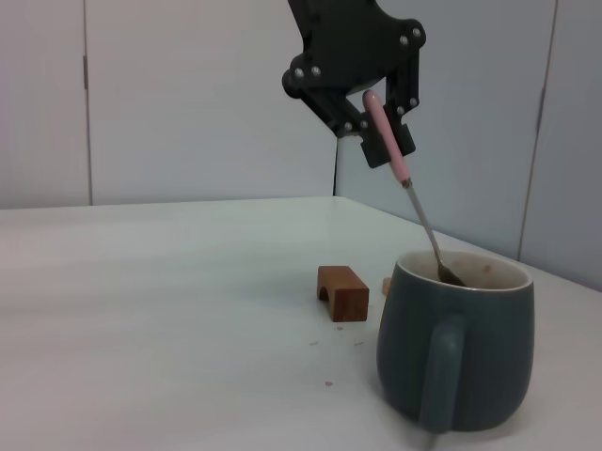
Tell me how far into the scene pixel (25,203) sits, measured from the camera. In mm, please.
approximately 799 millimeters
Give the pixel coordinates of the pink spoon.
(400,169)
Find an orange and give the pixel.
not in frame
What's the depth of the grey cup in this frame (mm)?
approximately 292 millimeters
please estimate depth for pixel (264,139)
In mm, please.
approximately 929 millimeters
